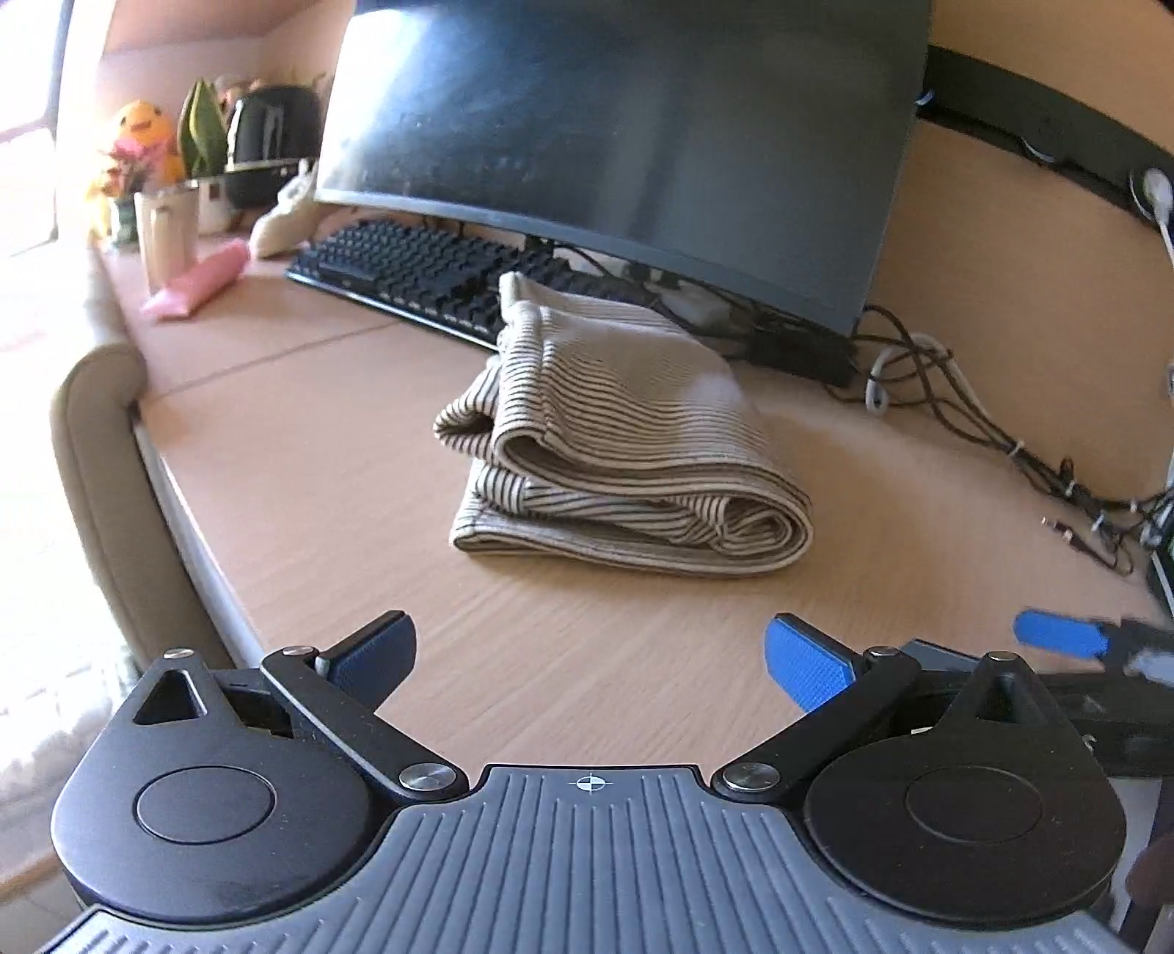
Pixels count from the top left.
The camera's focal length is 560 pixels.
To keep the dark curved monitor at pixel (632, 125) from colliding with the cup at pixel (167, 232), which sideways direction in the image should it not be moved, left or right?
left

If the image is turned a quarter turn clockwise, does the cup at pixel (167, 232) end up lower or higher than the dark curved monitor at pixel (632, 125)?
higher

